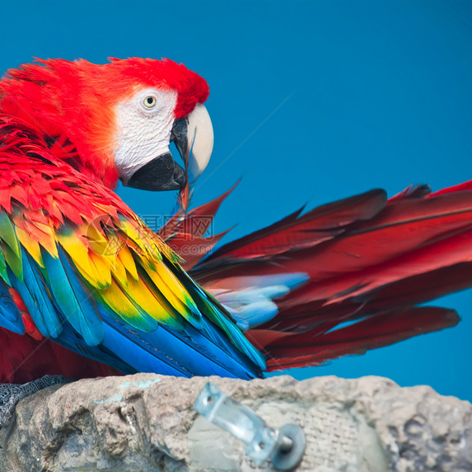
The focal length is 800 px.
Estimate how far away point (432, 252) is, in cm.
78.2
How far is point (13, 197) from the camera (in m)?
0.727
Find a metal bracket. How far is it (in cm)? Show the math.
Position in the image: (252, 429)
Opposite edges: (198, 395), (300, 460)
Size in pixels = √((300 - 198)² + (460 - 395)²) = 121 px
True size ≈ 8.5 cm
Depth = focal length · true size / size in pixels = 800 · 8.5 / 121 = 56.2 cm
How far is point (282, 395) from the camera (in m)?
0.579
